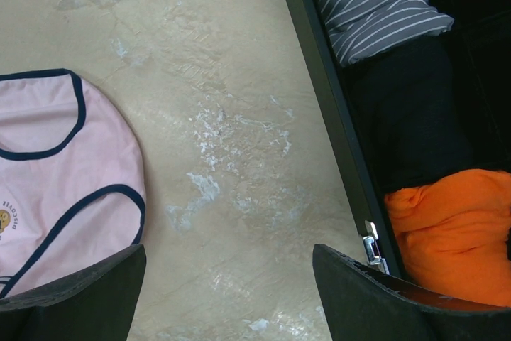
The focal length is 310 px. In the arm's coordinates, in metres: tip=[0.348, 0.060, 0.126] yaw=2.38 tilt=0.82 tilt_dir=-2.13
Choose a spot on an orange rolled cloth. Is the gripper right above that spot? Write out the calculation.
Orange rolled cloth: at (458, 227)
Spot straight below the gripper: (257, 225)
Offset right in the picture ≈ 0.127 m
Offset up in the picture ≈ 0.007 m
Picture right, in the arm's axes = (cos(yaw), sin(yaw)) = (cos(2.38), sin(2.38)) = (-0.724, 0.690)
Picture up, in the arm's axes = (-sin(yaw), cos(yaw)) = (-0.690, -0.724)
Move = offset right × picture right + offset up × picture up = 0.127 × (-0.724, 0.690) + 0.007 × (-0.690, -0.724) = (-0.097, 0.083) m
Goal = tip + move = (0.348, 0.060) + (-0.097, 0.083) = (0.251, 0.143) m
Length of the move = √((-0.097)² + 0.083²) = 0.128 m
Lined up (within 0.02 m)? 0.128 ≥ 0.02, so no
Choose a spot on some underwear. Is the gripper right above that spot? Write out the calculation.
Underwear: at (32, 170)
Spot straight below the gripper: (257, 225)
Offset right in the picture ≈ -0.227 m
Offset up in the picture ≈ 0.051 m
Picture right, in the arm's axes = (cos(yaw), sin(yaw)) = (cos(2.38), sin(2.38)) = (-0.724, 0.690)
Picture up, in the arm's axes = (-sin(yaw), cos(yaw)) = (-0.690, -0.724)
Move = offset right × picture right + offset up × picture up = -0.227 × (-0.724, 0.690) + 0.051 × (-0.690, -0.724) = (0.129, -0.194) m
Goal = tip + move = (0.348, 0.060) + (0.129, -0.194) = (0.477, -0.134) m
Length of the move = √(0.129² + (-0.194)²) = 0.233 m
Lined up (within 0.02 m)? 0.233 ≥ 0.02, so no
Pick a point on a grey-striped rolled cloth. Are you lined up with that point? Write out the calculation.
Grey-striped rolled cloth: at (380, 21)
Spot straight below the gripper: (257, 225)
Offset right in the picture ≈ 0.087 m
Offset up in the picture ≈ 0.135 m
Picture right, in the arm's axes = (cos(yaw), sin(yaw)) = (cos(2.38), sin(2.38)) = (-0.724, 0.690)
Picture up, in the arm's axes = (-sin(yaw), cos(yaw)) = (-0.690, -0.724)
Move = offset right × picture right + offset up × picture up = 0.087 × (-0.724, 0.690) + 0.135 × (-0.690, -0.724) = (-0.156, -0.038) m
Goal = tip + move = (0.348, 0.060) + (-0.156, -0.038) = (0.192, 0.022) m
Length of the move = √((-0.156)² + (-0.038)²) = 0.161 m
Lined up (within 0.02 m)? 0.161 ≥ 0.02, so no
